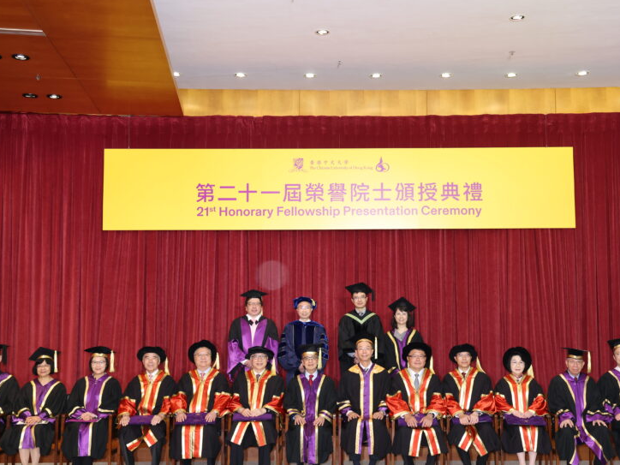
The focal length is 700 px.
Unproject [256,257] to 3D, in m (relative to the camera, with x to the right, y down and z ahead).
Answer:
(-0.54, 0.25, 7.20)

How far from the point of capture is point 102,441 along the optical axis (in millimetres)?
5622

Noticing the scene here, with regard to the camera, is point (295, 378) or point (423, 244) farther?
point (423, 244)

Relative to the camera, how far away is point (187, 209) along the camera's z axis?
7.18 metres

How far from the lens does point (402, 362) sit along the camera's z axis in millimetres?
6368

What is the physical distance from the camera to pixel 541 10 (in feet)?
18.4

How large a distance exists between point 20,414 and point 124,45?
120 inches

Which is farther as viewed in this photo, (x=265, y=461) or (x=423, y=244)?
(x=423, y=244)

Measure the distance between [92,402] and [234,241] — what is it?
2.16 m

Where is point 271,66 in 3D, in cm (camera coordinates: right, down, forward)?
(-37, -160, 685)

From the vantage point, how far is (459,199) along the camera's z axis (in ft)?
23.2

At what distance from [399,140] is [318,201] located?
1.07 meters

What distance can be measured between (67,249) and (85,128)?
50.2 inches

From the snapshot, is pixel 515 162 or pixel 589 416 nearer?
pixel 589 416

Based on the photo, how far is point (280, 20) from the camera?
5.87m

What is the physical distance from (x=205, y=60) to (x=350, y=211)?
2.02 metres

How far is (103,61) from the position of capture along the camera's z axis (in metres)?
5.82

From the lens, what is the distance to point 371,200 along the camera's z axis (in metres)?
7.13

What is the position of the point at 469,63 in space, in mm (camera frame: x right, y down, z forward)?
(1537, -1621, 6740)

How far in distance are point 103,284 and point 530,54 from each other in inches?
186

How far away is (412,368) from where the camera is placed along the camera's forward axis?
5806mm
